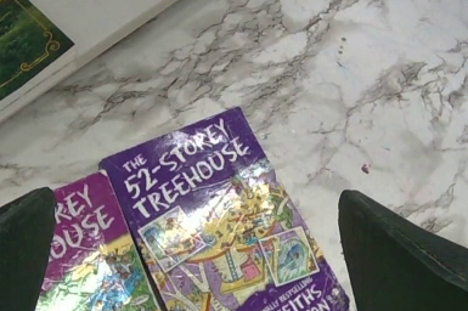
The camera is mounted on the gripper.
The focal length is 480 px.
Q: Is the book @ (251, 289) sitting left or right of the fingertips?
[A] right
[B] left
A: A
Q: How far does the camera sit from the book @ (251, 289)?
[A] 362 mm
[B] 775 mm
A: A
